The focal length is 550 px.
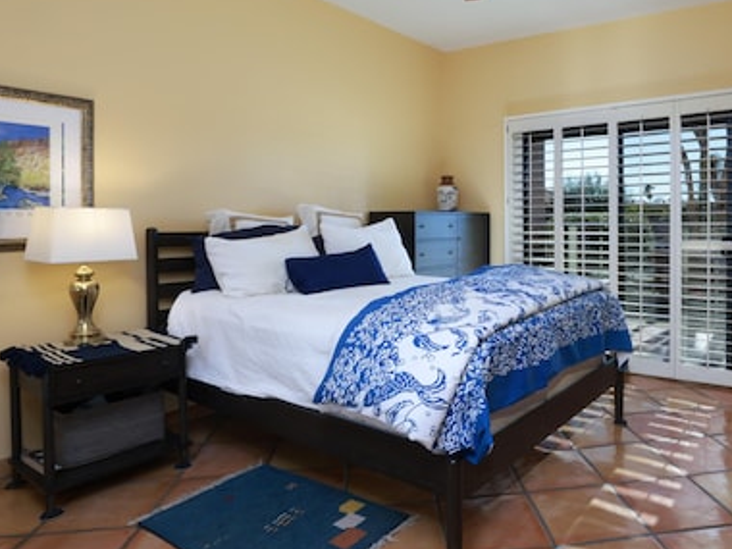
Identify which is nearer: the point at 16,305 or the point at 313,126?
the point at 16,305

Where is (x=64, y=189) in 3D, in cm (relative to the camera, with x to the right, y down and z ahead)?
(-148, -45, 307)

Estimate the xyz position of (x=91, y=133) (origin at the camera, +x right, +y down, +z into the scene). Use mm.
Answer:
(-1390, -749, 3103)

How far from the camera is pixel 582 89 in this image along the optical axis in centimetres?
418

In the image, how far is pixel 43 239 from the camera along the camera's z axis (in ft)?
8.94

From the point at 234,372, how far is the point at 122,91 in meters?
1.67

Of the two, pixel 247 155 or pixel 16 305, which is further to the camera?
pixel 247 155

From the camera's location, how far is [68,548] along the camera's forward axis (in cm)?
239

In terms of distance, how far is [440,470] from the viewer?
2.00 meters

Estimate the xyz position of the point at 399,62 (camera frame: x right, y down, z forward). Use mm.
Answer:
(316, -1892, 4765)

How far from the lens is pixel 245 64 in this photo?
3725 mm

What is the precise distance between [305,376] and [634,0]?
3.42 metres

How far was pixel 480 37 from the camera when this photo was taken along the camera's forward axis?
4.62m

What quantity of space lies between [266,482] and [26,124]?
2061mm

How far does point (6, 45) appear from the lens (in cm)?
284

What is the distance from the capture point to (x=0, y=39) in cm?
282

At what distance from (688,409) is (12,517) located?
3.56 metres

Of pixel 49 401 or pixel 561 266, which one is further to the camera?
pixel 561 266

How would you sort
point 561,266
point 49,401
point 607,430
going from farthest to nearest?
point 561,266 → point 607,430 → point 49,401

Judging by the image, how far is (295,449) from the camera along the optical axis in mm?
3146

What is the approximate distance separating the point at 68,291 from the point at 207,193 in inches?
36.6

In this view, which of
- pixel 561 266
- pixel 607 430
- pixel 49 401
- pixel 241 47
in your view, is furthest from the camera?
pixel 561 266

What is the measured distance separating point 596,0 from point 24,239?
3.78m
